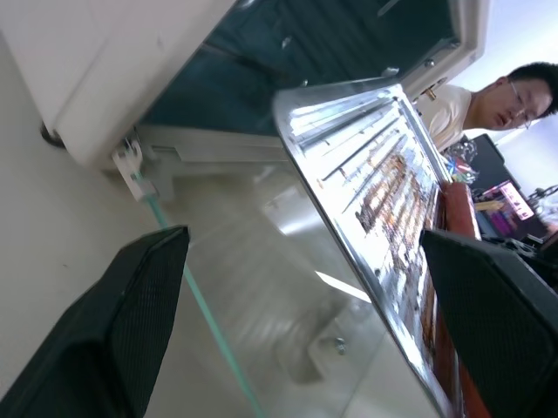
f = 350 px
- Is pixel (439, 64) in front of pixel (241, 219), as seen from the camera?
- No.
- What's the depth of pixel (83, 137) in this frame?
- Roughly 142mm.
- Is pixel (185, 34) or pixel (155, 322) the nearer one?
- Pixel (155, 322).
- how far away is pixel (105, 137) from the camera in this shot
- Roughly 138mm.
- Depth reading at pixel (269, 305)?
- Roughly 210mm.
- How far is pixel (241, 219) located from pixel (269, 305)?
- Roughly 59mm.
